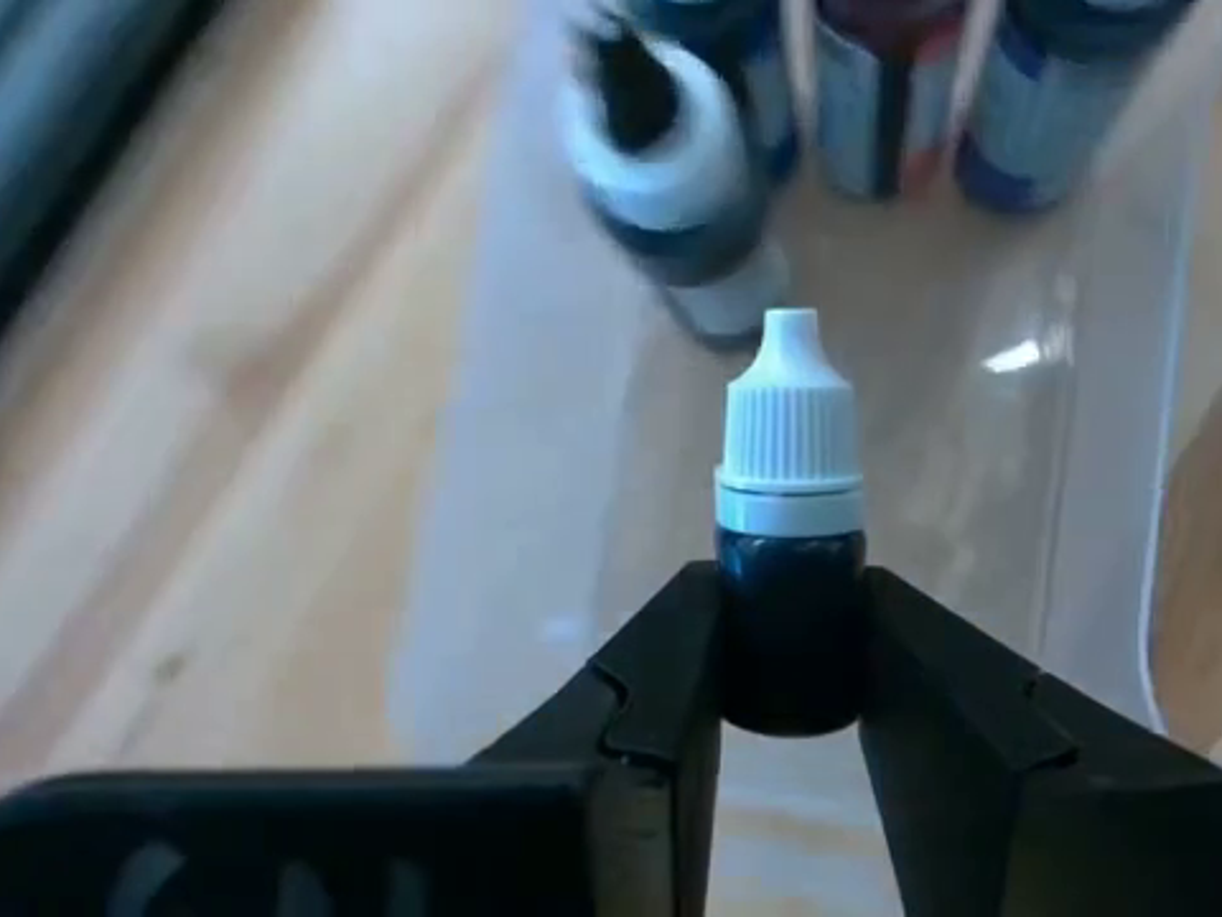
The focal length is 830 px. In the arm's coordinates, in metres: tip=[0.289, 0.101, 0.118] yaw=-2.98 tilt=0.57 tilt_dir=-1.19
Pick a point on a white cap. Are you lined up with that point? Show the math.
White cap: pixel (793, 436)
Spot straight below the gripper: (802, 611)
Offset right in the image ≈ 0.001 m
Offset up in the image ≈ 0.018 m
Image right, in the arm's axes = (cos(yaw), sin(yaw)) = (cos(-2.98), sin(-2.98)) = (-0.987, -0.161)
Image up, in the arm's axes = (-sin(yaw), cos(yaw)) = (0.161, -0.987)
Move = offset right · image right + offset up · image up = 0.001 · (-0.987, -0.161) + 0.018 · (0.161, -0.987) = (0.002, -0.018) m
New position = tip + move = (0.289, 0.101) + (0.002, -0.018) = (0.291, 0.083) m
Distance to move = √(0.002² + (-0.018)²) = 0.018 m
Lined up (within 0.02 m)? 0.018 < 0.02, so yes
